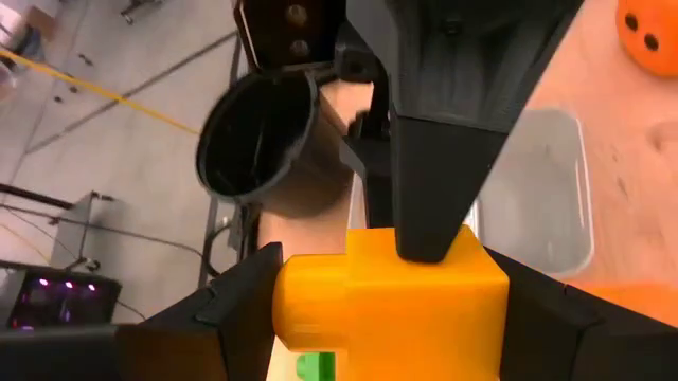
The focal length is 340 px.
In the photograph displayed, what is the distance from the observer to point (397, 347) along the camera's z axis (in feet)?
0.254

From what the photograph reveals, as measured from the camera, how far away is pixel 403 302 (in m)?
0.075

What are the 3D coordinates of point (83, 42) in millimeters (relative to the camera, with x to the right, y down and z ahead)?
(-3377, -1977, 4434)

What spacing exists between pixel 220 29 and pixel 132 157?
1.220 m

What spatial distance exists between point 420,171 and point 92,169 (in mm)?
3638

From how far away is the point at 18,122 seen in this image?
458.6 centimetres

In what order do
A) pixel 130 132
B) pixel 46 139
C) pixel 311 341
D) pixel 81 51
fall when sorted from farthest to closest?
pixel 81 51
pixel 46 139
pixel 130 132
pixel 311 341

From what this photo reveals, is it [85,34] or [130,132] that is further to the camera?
[85,34]

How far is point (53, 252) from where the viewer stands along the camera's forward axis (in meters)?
2.591

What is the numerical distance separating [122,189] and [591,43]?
293.1 centimetres

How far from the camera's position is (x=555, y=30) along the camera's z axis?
0.067m

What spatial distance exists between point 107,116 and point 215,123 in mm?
3531

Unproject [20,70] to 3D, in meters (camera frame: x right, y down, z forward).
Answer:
(-4.719, -1.820, 5.003)

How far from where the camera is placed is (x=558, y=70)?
1.187 ft

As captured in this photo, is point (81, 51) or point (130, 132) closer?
point (130, 132)

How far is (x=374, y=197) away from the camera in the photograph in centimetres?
14.8

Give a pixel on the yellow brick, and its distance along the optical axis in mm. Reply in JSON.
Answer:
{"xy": [392, 291], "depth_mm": 74}

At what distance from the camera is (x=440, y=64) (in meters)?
0.076
